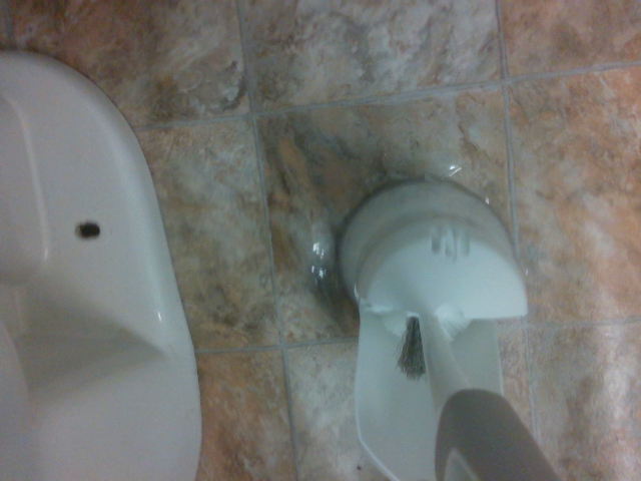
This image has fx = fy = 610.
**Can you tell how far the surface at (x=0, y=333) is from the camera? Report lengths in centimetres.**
32.0

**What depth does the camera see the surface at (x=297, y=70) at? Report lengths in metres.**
0.465

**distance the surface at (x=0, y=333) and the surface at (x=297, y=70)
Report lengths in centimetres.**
27.3

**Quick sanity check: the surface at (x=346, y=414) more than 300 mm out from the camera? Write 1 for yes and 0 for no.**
1

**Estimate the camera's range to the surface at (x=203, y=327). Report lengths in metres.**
0.506

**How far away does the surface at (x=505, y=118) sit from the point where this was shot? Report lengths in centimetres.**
45.3

